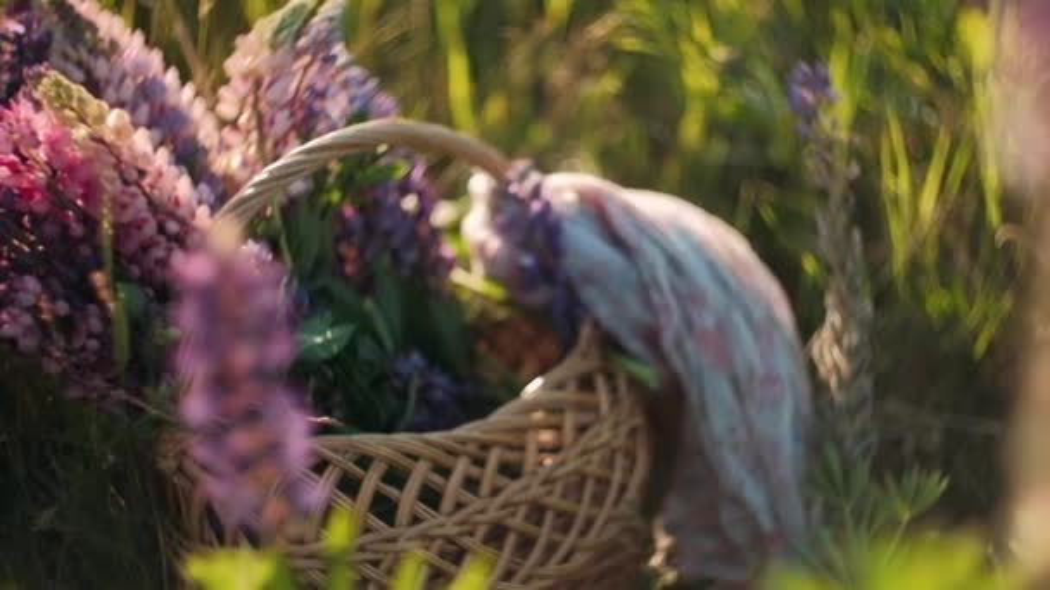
The lupine flower located at x=840, y=264 is at a depth of 2.4 m.
The basket handle located at x=346, y=145 sits 2.3 m from the camera.
Measured from the camera, the floral patterned cloth located at x=683, y=337 is 2.5 m away.
In the comparison between point x=1012, y=371 and point x=170, y=218, the closer to the camera is point x=170, y=218.
The distance between the lens and point x=144, y=366 is 2.2 m.
Point x=168, y=423 appears at a camera distance of 2.2 m.
